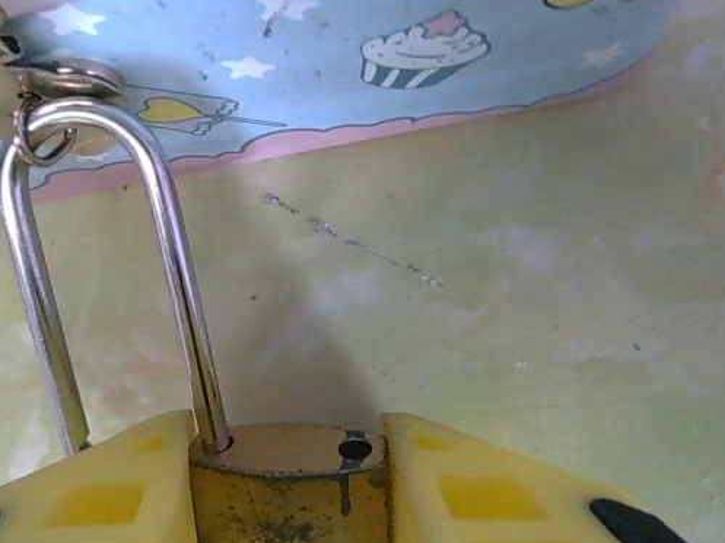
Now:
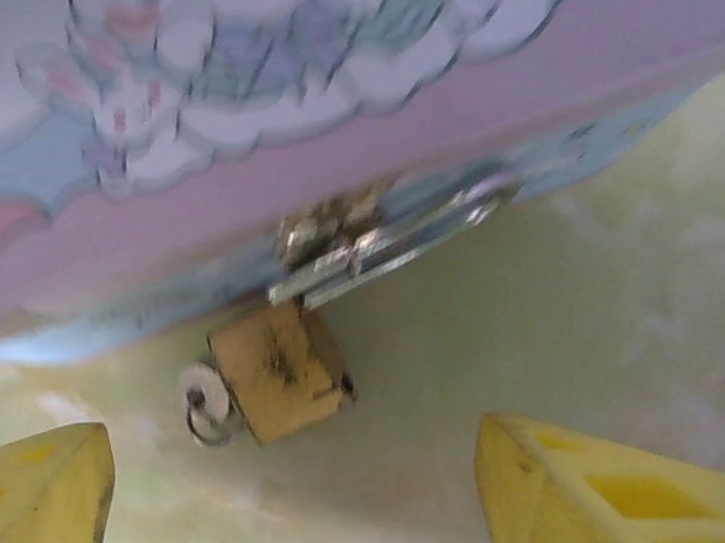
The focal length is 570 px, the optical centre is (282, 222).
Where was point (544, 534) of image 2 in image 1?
on the gripper
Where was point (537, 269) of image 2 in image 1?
out of view
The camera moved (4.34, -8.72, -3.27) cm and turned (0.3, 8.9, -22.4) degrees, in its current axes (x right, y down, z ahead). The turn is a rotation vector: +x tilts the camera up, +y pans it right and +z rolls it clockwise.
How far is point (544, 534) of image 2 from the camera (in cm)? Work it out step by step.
In image 1: it moves with the camera, so can't triangulate
Depth by eye ≈ 7.0 cm
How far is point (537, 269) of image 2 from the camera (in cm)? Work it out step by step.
In image 1: out of view, so can't triangulate
Depth by eye ≈ 14.6 cm
